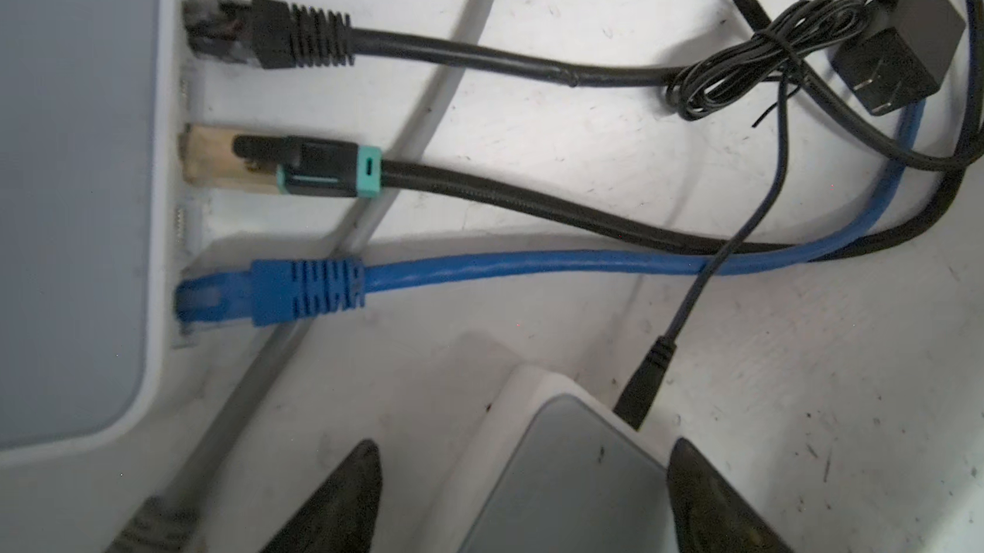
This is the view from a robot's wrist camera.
[request] From where this photo was taken, how far away is the plug at (893, 63) (cm)? Digits only.
[reply] 16.9
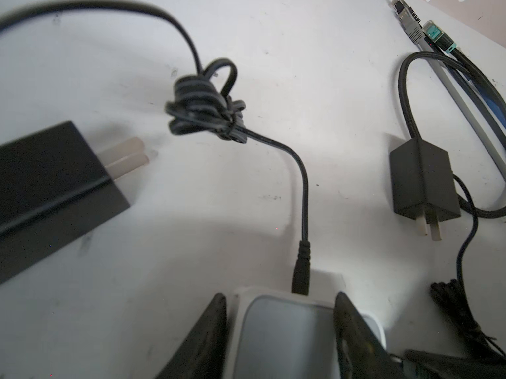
[request] From where this photo was taken, how far away is the small black wall adapter at (424, 189) (cm)? Digits only.
[reply] 14.4
